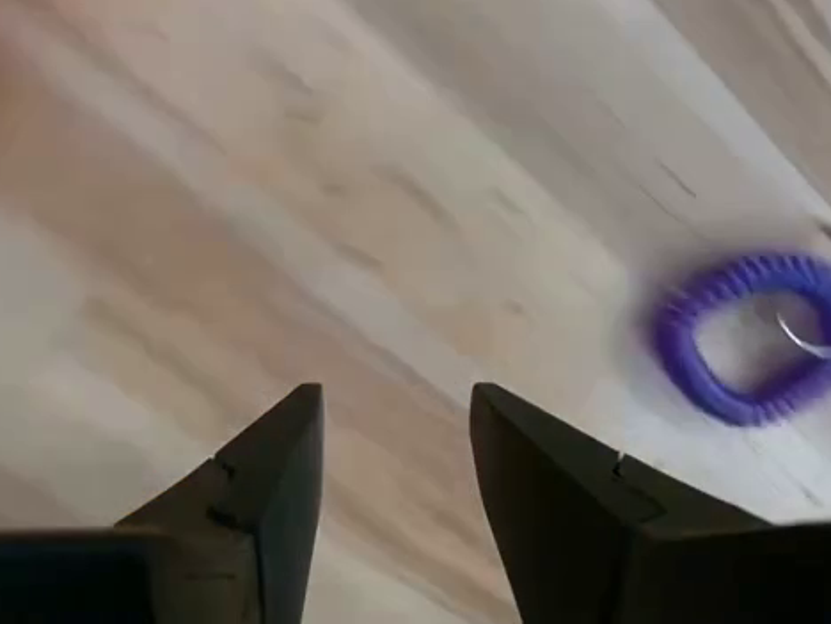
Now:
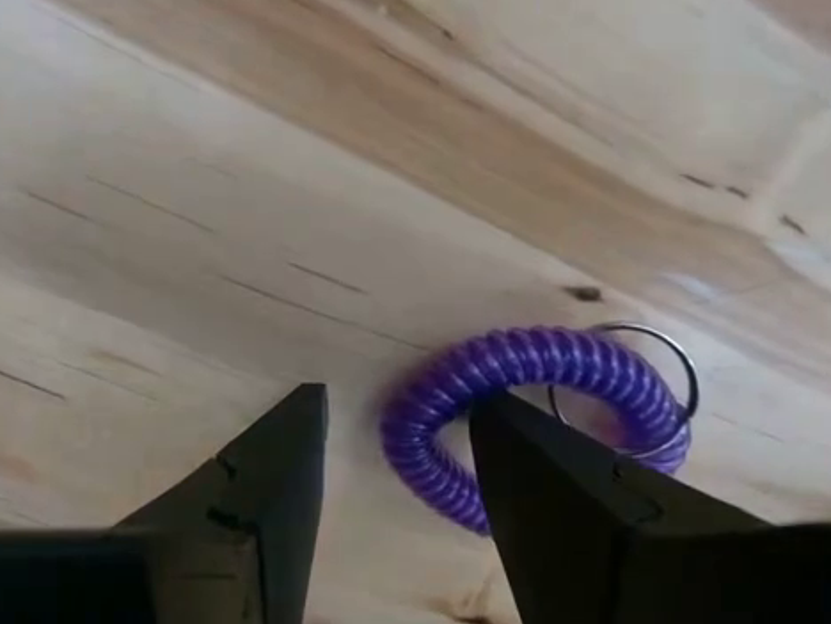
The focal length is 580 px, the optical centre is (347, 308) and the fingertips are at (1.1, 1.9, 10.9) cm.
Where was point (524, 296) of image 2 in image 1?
[792, 223]
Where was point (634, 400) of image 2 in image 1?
out of view
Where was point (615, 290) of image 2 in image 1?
out of view
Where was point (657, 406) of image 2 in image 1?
out of view
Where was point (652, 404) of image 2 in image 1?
out of view
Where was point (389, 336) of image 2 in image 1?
[698, 235]
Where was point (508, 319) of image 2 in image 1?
[776, 237]
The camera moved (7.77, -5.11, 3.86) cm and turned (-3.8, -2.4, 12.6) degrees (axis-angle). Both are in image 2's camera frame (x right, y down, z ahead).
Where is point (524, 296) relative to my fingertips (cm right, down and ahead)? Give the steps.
In image 1: (792, 223)
Lens distortion: small
With the camera's turn undone = (792, 223) rotated by (3.8, 2.4, -12.6) degrees = (805, 77)
Parallax in x = 805 − 524 = 281 px
Pixels from centre = 805 − 347 = 458 px
Depth = (focal length × move right − pixels from centre × move ahead) / parallax = (580 × 7.77 − 458 × 3.86) / 281 = (4506.6 − 1767.88) / 281 = 2738.72 / 281 = 9.7 cm
Right of the camera = (x − centre x) × depth / focal length = (524 − 347) × 9.7 / 580 = 3.0 cm
Down from the camera = (y − centre y) × depth / focal length = (296 − 308) × 9.7 / 580 = -0.2 cm
From the fingertips = (right, down, depth) − fingertips = (3.0, -0.2, 9.7) − (1.1, 1.9, 10.9) = (1.9, -2.1, -1.2) cm
Would closing now pinch that exact spot? no
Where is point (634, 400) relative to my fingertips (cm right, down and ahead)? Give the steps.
In image 1: out of view, so can't triangulate
Depth ≈ 9.6 cm
Right of the camera = (x − centre x) × depth / focal length = (634 − 347) × 9.6 / 580 = 4.8 cm
Down from the camera = (y − centre y) × depth / focal length = (400 − 308) × 9.6 / 580 = 1.5 cm
From the fingertips = (right, down, depth) − fingertips = (4.8, 1.5, 9.6) − (1.1, 1.9, 10.9) = (3.7, -0.4, -1.3) cm
Would closing now pinch that exact spot? maybe
